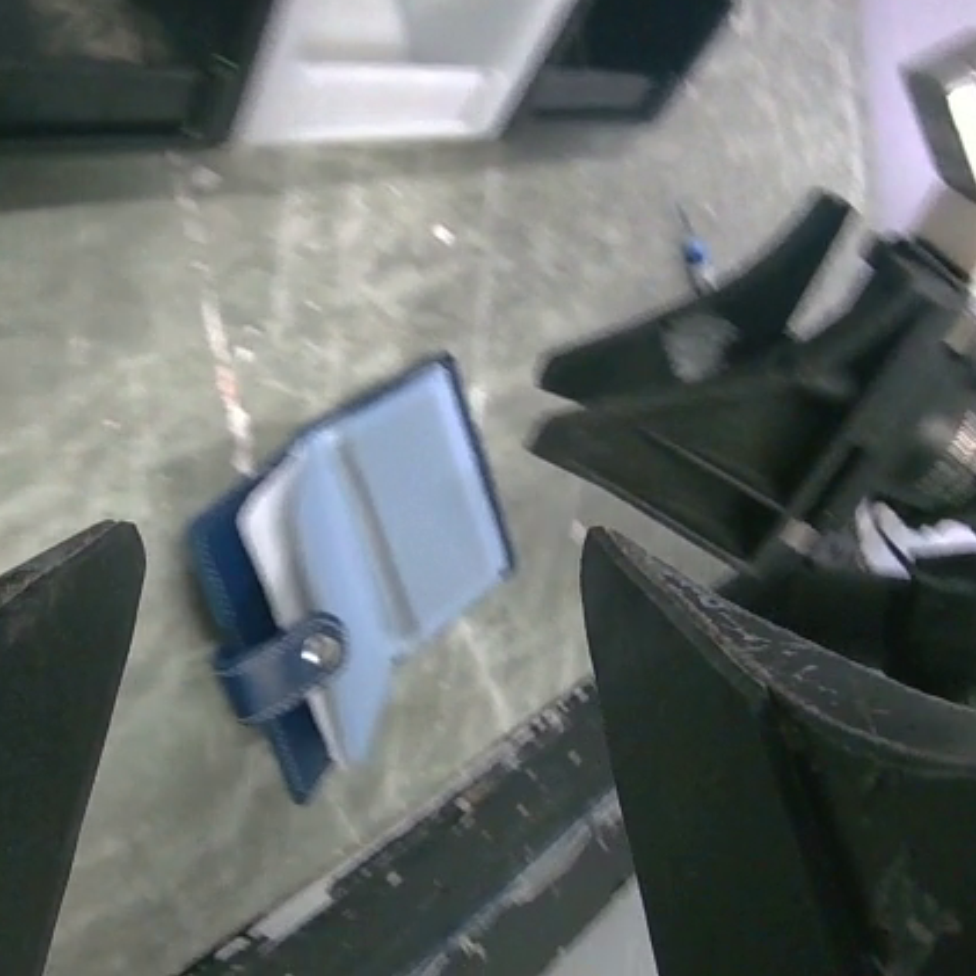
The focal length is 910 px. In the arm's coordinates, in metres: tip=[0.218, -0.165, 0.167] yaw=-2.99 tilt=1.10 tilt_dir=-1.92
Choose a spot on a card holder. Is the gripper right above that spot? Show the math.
Card holder: pixel (367, 541)
Where the gripper would land: (33, 508)
Offset right in the picture ≈ 0.120 m
Offset up in the picture ≈ -0.016 m
Picture right, in the arm's axes = (cos(yaw), sin(yaw)) = (cos(-2.99), sin(-2.99)) = (-0.989, -0.151)
Picture up, in the arm's axes = (-sin(yaw), cos(yaw)) = (0.151, -0.989)
Move = offset right × picture right + offset up × picture up = 0.120 × (-0.989, -0.151) + (-0.016) × (0.151, -0.989) = (-0.121, -0.002) m
Goal = tip + move = (0.218, -0.165) + (-0.121, -0.002) = (0.097, -0.167) m
Distance to move = √((-0.121)² + (-0.002)²) = 0.121 m
Lined up (within 0.02 m)? 0.121 ≥ 0.02, so no
